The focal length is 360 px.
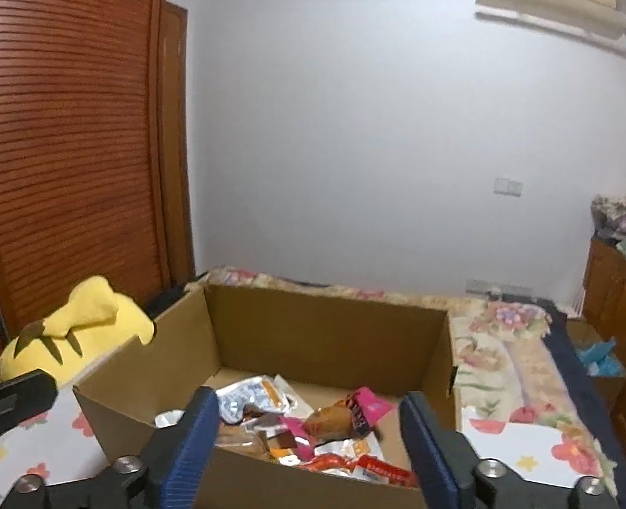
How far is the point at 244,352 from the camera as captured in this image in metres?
0.469

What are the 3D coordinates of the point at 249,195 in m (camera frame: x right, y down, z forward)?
(-0.400, -0.374, 2.260)

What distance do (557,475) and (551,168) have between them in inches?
76.03

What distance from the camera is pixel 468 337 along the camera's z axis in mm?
1116

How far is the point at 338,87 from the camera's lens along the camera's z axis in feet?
6.295

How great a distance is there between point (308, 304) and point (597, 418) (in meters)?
0.873

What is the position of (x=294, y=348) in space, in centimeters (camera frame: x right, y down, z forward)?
(-2.3, 11.7, 44.5)

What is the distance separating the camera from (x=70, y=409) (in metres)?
0.374

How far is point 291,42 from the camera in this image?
190.1 cm

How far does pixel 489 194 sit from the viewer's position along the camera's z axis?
185.4cm

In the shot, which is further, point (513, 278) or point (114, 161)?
point (513, 278)

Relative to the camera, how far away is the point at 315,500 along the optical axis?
197 mm

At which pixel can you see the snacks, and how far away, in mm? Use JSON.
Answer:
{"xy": [319, 434], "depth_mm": 331}

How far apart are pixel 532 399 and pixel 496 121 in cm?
152.4

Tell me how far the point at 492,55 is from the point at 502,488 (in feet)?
7.104

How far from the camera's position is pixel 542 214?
178.0cm

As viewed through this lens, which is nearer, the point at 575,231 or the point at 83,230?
the point at 83,230

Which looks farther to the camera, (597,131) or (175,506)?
(597,131)
